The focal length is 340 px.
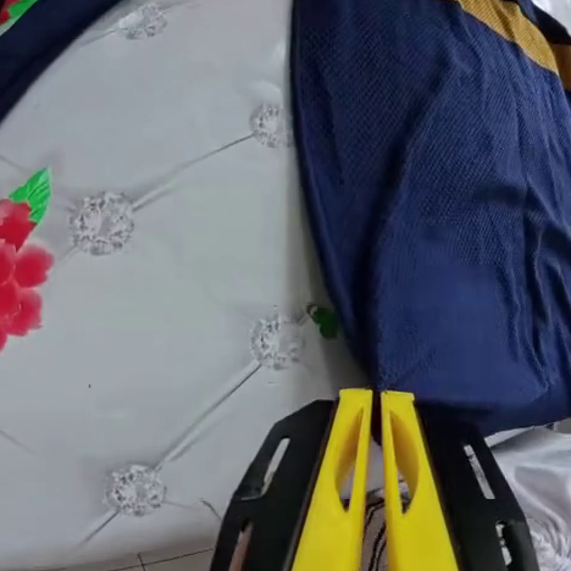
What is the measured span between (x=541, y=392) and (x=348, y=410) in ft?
0.901

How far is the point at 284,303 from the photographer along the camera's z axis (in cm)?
18.6

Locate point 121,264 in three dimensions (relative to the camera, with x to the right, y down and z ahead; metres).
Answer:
(-0.078, -0.014, 0.160)

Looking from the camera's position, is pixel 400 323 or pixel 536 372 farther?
pixel 536 372

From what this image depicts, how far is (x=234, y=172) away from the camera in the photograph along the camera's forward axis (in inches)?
7.28

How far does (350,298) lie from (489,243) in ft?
0.493

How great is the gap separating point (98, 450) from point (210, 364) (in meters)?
0.069

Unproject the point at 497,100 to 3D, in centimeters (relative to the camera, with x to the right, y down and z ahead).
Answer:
(18.4, -19.6, 27.7)

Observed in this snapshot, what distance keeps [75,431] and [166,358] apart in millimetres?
57

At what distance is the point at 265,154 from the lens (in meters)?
0.192

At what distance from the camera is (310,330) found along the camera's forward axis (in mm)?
190

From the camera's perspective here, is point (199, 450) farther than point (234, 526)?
Yes

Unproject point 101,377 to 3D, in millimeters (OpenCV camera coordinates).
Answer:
(-87, 36, 149)

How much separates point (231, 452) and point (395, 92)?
0.838 feet

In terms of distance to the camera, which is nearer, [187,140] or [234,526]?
[234,526]

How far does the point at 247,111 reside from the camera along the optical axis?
0.190m

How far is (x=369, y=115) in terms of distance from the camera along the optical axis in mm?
218

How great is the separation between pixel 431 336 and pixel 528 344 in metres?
0.141

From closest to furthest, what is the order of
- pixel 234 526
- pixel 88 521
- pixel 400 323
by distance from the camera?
pixel 234 526
pixel 88 521
pixel 400 323

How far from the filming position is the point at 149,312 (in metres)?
0.161

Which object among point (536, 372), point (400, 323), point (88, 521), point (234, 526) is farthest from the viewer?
point (536, 372)

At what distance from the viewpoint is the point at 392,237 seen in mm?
210

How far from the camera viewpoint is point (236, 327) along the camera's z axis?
17.5 cm
